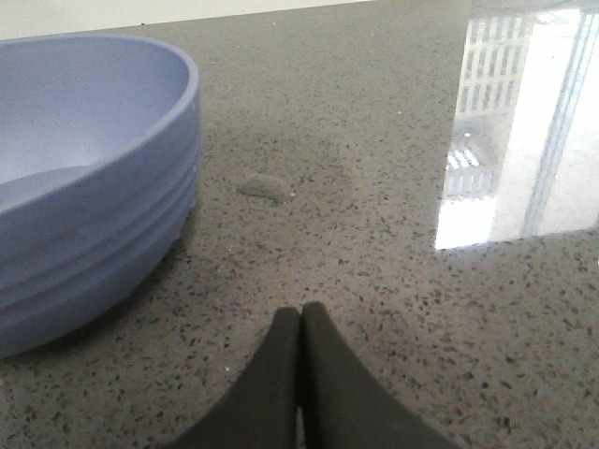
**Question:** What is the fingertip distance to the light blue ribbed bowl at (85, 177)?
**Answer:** The distance separating the light blue ribbed bowl at (85, 177) from the fingertips is 65 millimetres.

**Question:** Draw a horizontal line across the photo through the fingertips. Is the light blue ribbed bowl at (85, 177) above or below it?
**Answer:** In the photo, the light blue ribbed bowl at (85, 177) is above the fingertips.

